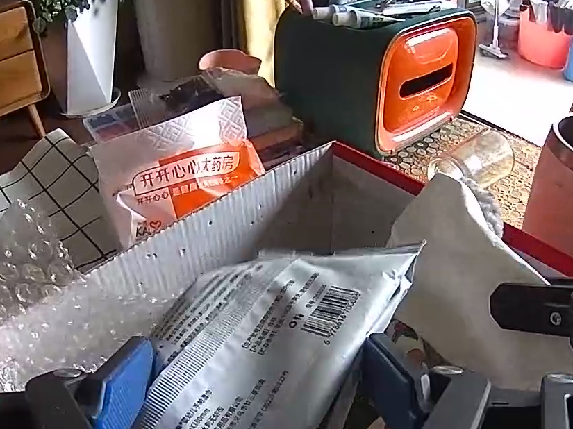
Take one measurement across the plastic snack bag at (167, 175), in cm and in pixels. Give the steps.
Real size ~ 11.6 cm
Edge pixels: (102, 198), (252, 146)
Apparent size = sqrt((252 - 102)**2 + (198 - 146)**2) = 159 px
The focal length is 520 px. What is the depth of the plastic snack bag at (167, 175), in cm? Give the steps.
Depth = focal length * real size / apparent size = 520 * 11.6 / 159 = 37.9 cm
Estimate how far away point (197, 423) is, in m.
0.117
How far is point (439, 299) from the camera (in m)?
0.203
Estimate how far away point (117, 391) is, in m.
0.101
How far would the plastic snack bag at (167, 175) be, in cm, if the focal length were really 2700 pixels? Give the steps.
Depth = focal length * real size / apparent size = 2700 * 11.6 / 159 = 197.0 cm
